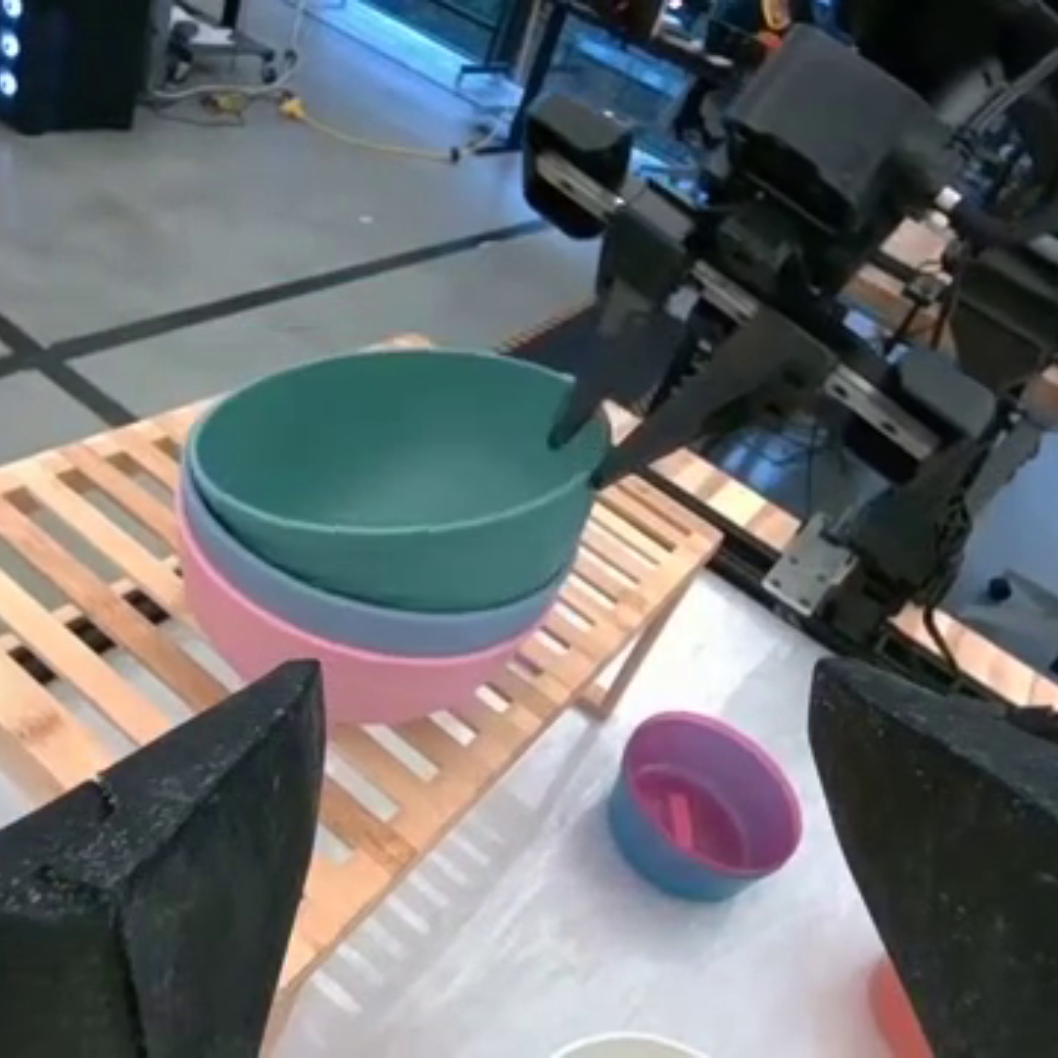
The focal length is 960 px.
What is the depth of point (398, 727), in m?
0.383
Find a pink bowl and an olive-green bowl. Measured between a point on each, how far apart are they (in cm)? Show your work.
Pink bowl: at (389, 689), depth ≈ 33.0 cm
Olive-green bowl: at (380, 474), depth ≈ 39.6 cm
Difference in the image plane ≈ 7.9 cm
Depth difference = 39.6 - 33.0 = 6.6 cm
Total distance = √(difference in the image plane² + depth difference²) = √(7.9² + 6.6²) = 10.3 cm
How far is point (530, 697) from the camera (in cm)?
42.9
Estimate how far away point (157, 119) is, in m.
3.790
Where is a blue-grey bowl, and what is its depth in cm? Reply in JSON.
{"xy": [368, 627], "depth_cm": 30.6}
